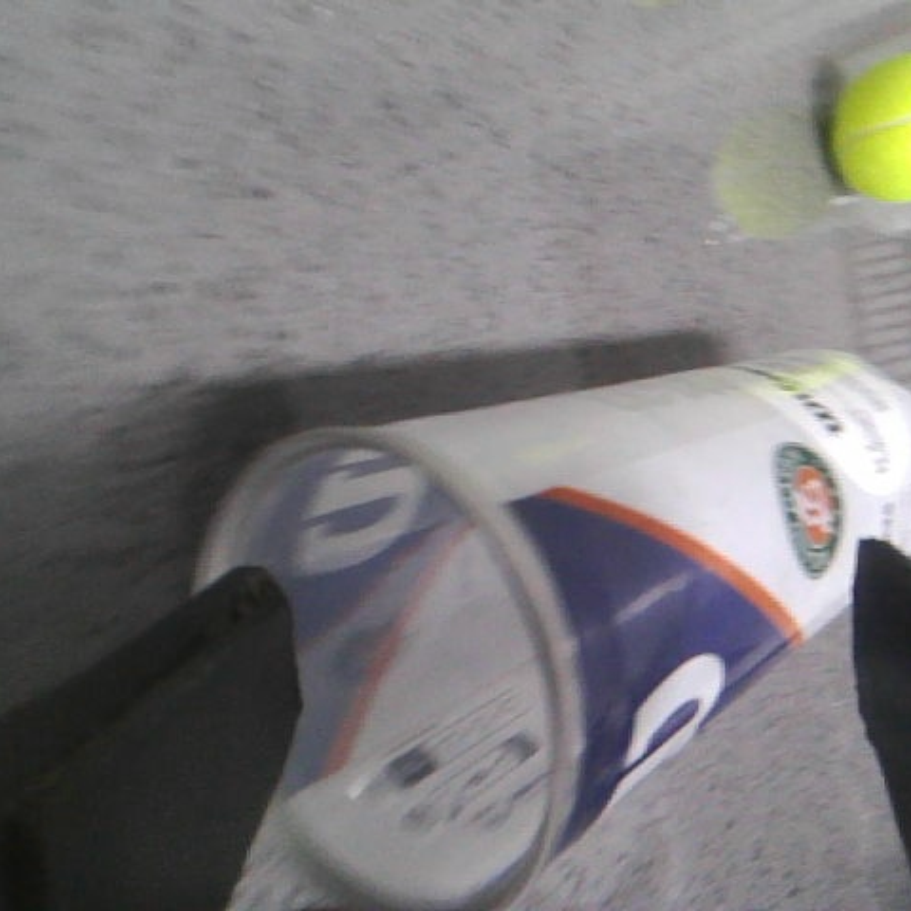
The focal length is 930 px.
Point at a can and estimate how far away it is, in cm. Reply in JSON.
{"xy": [536, 587], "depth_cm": 11.6}
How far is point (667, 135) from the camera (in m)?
0.30
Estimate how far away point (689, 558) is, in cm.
13.9
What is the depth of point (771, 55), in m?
0.38
